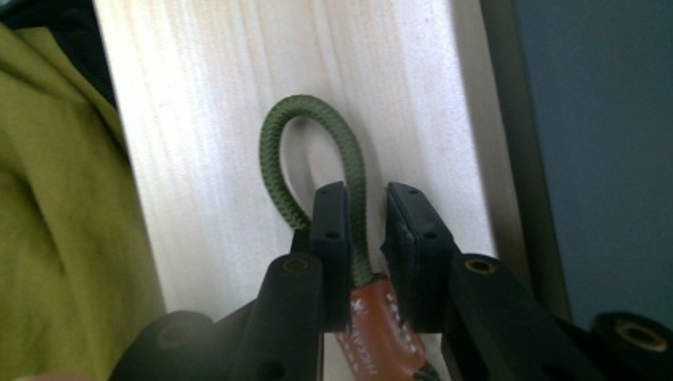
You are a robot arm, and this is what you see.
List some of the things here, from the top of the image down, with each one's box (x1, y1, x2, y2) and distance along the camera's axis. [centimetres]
1. olive green cloth: [0, 24, 163, 381], 17.5 cm
2. green rope loop tool: [259, 95, 373, 287], 10.7 cm

